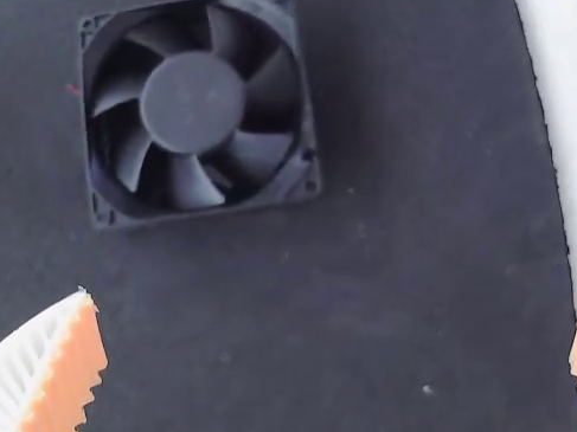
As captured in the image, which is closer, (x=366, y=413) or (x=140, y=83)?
(x=140, y=83)

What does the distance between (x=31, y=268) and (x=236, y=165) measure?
0.364 ft

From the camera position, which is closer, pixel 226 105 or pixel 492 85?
pixel 226 105

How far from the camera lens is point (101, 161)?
255 mm

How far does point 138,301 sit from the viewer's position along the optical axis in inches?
11.02

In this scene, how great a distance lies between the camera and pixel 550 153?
0.952 feet

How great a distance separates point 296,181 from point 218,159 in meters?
0.03

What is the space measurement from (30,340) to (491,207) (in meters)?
0.23

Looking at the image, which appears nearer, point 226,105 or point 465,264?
point 226,105

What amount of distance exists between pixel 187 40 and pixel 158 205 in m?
0.07

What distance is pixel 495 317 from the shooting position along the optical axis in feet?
0.94

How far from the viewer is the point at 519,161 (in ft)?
0.95

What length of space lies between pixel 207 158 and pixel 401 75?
0.324ft

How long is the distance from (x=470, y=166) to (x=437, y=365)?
0.302 feet

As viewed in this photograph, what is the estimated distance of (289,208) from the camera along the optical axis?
284mm

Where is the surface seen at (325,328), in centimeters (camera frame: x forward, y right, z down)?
(28.3, 1.6, 4.9)

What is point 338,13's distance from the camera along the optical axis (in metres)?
0.29

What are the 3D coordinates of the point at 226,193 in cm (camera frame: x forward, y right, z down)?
(25.4, -2.4, -0.9)

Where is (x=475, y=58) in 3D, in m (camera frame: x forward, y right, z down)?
(0.291, 0.088, -0.075)

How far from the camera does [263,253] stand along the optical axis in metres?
0.28

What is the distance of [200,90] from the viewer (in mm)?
255
